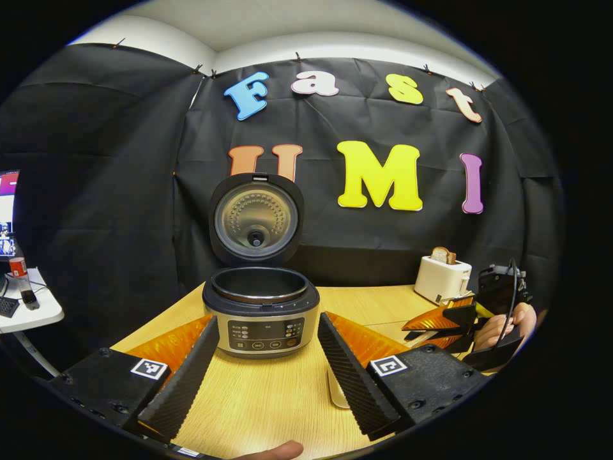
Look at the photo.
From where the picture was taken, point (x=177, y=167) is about 73 centimeters away.
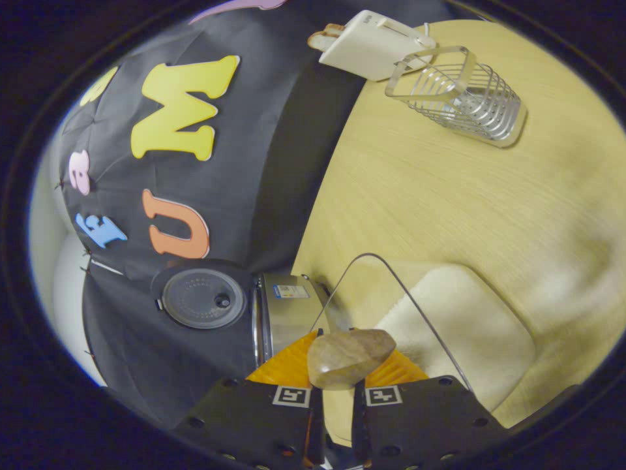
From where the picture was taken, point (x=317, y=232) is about 63 centimeters away.
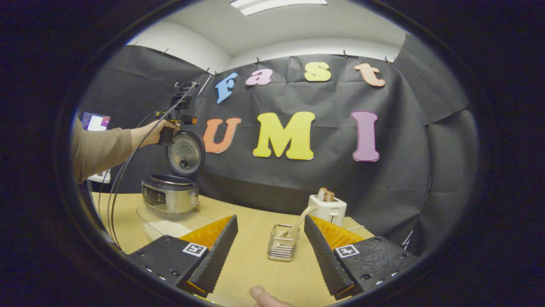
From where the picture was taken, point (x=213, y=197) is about 88 centimeters away.
